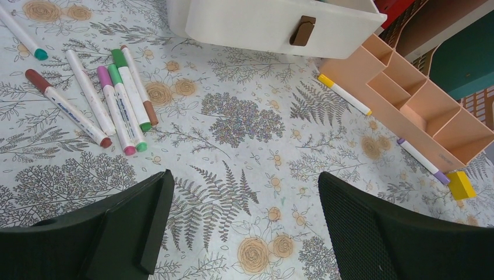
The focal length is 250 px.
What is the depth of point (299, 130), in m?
0.401
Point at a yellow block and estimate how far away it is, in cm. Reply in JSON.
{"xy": [460, 185], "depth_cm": 46.3}
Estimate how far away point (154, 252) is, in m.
0.119
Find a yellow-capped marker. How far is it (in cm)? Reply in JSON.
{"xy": [324, 80], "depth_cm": 46.8}
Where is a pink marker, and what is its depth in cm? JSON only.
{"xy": [117, 111], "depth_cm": 29.3}
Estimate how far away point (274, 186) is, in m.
0.341
